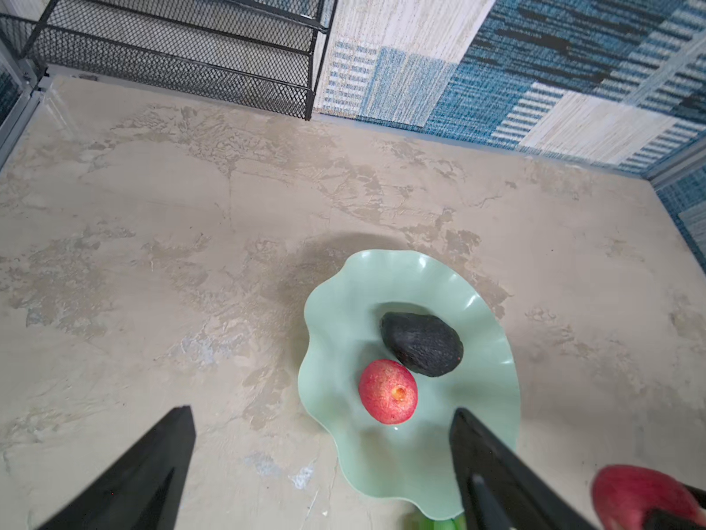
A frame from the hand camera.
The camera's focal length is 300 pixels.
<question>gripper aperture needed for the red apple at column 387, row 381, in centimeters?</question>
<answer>I'd estimate 5.5 cm.</answer>
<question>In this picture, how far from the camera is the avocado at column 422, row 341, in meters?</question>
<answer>Roughly 0.308 m from the viewpoint.</answer>
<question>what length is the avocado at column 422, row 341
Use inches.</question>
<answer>I make the avocado at column 422, row 341 about 3.3 in.</answer>
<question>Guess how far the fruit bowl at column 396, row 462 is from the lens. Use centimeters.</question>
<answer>That's 27.2 cm.</answer>
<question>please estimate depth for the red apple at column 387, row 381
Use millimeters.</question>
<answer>Close to 282 mm.</answer>
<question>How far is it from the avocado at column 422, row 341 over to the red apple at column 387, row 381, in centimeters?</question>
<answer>I get 5.8 cm.</answer>
